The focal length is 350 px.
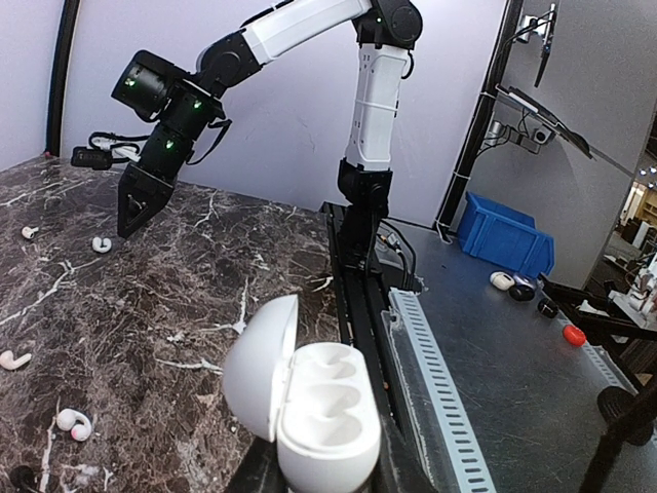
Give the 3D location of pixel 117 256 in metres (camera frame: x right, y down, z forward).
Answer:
(-0.260, 0.011, 0.402)

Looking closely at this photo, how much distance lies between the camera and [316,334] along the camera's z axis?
0.382 m

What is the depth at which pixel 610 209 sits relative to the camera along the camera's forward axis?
3.408 ft

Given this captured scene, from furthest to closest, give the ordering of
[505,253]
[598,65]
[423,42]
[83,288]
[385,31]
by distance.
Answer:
[598,65] → [505,253] → [423,42] → [385,31] → [83,288]

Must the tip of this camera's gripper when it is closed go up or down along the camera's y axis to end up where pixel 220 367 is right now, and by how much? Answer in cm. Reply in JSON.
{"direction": "down", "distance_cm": 5.5}

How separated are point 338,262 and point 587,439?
0.440 meters

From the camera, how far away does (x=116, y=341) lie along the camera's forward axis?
11.16 inches

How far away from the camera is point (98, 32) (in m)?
0.610

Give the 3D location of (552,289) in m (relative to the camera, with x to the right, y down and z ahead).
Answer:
(0.520, 0.093, 0.665)

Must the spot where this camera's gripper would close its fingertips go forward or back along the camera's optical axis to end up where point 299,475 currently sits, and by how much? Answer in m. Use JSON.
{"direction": "back", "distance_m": 0.029}

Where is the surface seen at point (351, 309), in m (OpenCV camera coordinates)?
(0.041, 0.079, 0.445)

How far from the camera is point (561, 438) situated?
293 millimetres

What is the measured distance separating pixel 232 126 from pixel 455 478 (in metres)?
0.741

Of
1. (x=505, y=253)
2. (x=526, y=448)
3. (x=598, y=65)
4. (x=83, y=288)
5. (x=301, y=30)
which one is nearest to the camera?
(x=526, y=448)

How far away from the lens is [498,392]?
13.77 inches

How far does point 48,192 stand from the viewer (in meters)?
0.494

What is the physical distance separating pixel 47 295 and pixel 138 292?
10.7 centimetres

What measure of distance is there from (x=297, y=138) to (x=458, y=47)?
0.425m

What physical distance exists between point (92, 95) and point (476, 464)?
98.8cm

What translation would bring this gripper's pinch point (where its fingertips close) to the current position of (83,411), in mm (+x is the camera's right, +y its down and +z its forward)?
(-184, 72, 115)

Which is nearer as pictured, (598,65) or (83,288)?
(83,288)

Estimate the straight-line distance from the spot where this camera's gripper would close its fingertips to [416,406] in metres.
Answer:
0.257

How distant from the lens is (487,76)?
0.681 metres

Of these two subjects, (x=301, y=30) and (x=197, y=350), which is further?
(x=301, y=30)

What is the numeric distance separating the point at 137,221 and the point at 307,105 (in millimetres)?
462

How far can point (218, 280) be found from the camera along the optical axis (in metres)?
0.423

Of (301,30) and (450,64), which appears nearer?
(301,30)
